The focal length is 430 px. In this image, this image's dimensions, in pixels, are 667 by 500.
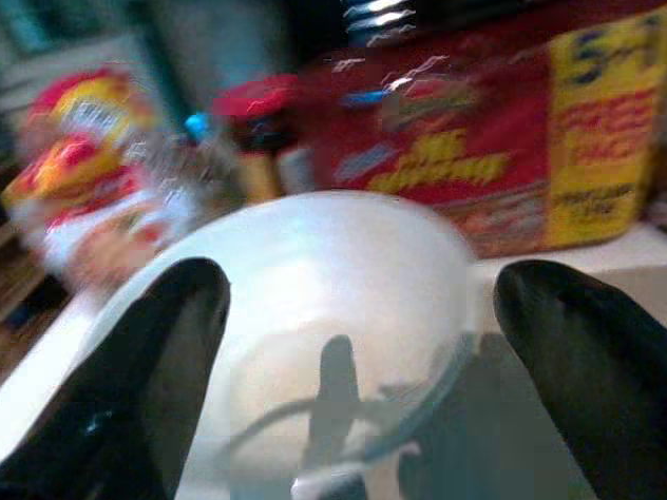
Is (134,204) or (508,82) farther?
(134,204)

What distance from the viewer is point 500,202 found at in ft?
0.678

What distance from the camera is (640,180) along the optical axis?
0.195 meters

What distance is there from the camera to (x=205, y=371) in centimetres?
8.5

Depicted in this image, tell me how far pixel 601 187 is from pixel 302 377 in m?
0.165

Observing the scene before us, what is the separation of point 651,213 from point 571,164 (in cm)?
6.4

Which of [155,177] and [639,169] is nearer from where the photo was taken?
[639,169]

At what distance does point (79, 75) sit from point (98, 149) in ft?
0.213

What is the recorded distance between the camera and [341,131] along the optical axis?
19.9cm

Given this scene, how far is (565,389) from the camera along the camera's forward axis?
0.079 metres

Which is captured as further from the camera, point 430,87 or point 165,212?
point 165,212

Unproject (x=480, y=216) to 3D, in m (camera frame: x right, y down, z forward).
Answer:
(0.073, -0.017, 0.213)

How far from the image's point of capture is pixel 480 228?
215 mm

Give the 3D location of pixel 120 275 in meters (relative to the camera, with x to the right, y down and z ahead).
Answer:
(-0.128, 0.015, 0.255)

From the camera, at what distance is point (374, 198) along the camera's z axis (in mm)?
206

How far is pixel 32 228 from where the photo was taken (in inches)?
9.93

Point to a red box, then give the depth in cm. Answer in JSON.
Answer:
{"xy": [468, 156], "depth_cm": 19.7}
